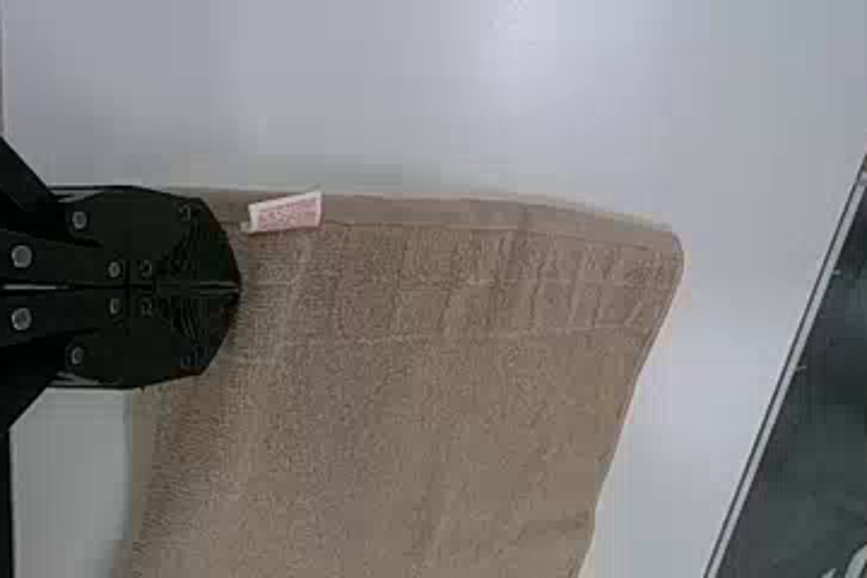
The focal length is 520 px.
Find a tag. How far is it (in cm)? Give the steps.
Location: (285, 213)
Endpoints: (248, 216), (322, 208)
Size in pixels = √((322 - 248)² + (216 - 208)²) = 74 px
Physical size ≈ 2.8 cm
Depth = focal length × physical size / size in pixels = 520 × 2.8 / 74 = 19.7 cm
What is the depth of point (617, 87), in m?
0.27
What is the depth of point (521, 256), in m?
0.27
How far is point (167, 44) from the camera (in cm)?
16.8
